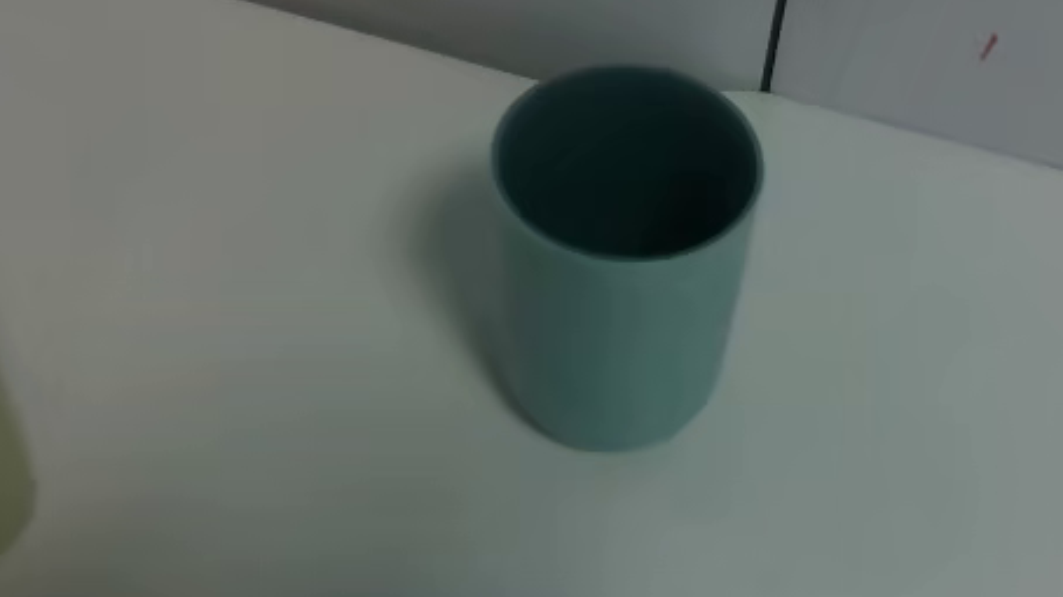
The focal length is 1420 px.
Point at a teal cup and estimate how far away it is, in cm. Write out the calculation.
Position in the image: (626, 167)
Opposite edges: (627, 69), (627, 448)
Apparent size = 448 − 69 = 379 px
True size ≈ 10.8 cm
Depth = focal length × true size ÷ apparent size = 1420 × 10.8 ÷ 379 = 40.5 cm
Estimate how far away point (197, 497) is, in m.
0.406
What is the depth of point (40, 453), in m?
0.411
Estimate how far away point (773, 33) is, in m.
0.528
